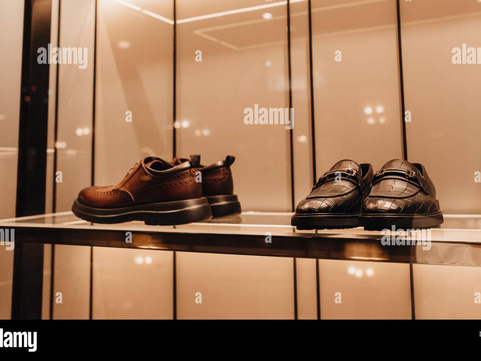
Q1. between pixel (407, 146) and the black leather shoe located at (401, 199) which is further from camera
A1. pixel (407, 146)

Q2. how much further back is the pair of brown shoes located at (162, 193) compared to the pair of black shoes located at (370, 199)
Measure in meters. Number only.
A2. 0.22

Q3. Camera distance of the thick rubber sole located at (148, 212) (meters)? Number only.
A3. 1.18

